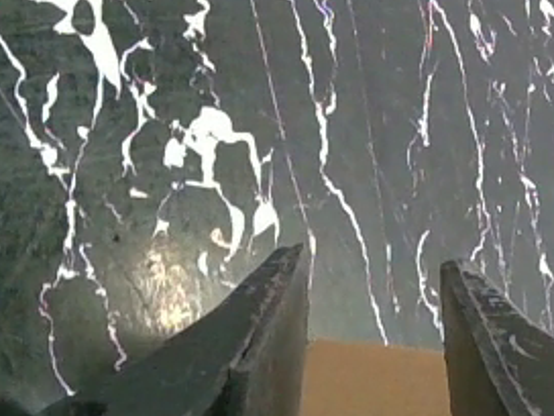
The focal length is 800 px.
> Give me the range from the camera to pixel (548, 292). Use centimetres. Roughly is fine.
32cm.
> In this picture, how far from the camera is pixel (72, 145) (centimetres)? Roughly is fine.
20cm.
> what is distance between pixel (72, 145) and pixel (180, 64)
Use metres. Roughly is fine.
0.04m.
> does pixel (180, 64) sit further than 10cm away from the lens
Yes.
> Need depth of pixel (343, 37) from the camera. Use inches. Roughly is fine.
10in.
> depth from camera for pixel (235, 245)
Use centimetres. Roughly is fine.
23cm.
